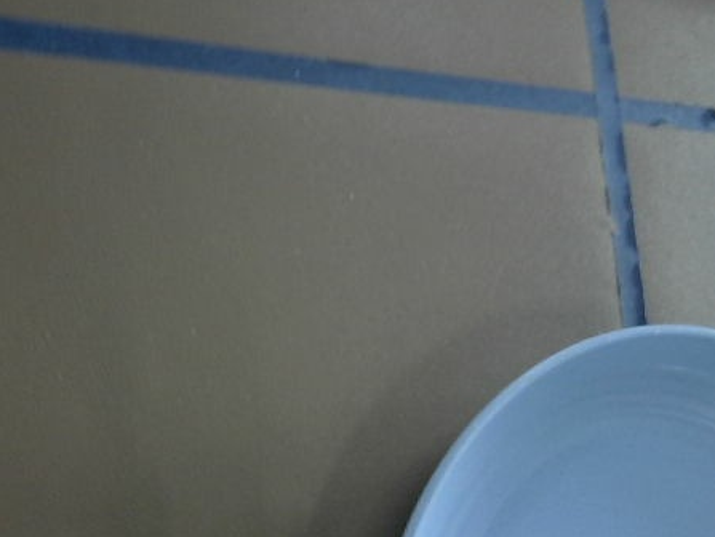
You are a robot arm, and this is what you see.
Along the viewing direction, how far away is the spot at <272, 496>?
approximately 20 cm
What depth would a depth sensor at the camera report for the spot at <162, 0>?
approximately 23 cm
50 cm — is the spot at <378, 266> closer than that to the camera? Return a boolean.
true
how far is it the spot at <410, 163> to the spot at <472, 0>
approximately 7 cm
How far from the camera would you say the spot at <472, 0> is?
approximately 27 cm
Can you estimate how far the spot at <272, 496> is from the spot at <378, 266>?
approximately 8 cm
